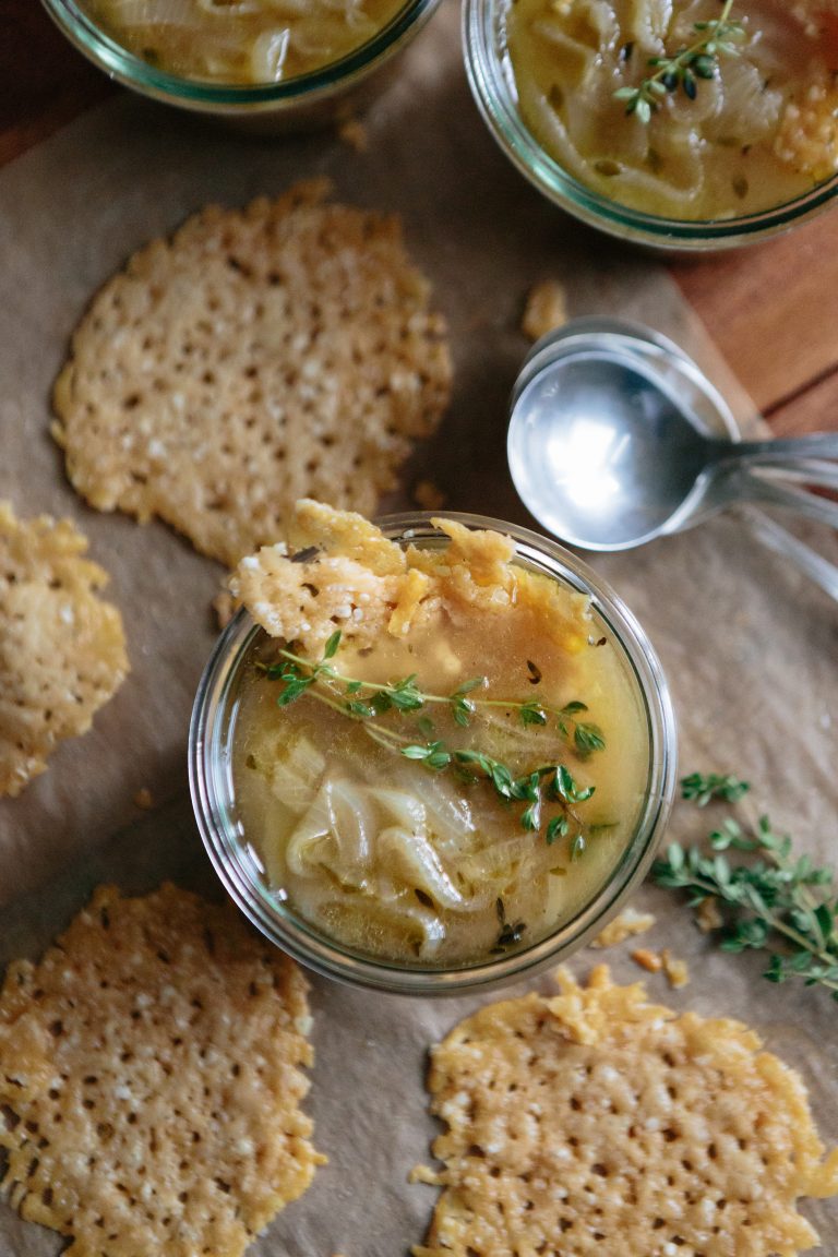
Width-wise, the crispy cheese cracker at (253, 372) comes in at 0.10 metres.
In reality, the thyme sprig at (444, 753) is 0.02 metres wide.
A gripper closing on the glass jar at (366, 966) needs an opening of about 0.11 metres.
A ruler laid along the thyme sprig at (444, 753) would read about 0.08 metres.
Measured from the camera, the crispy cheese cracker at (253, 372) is 0.44 metres away.
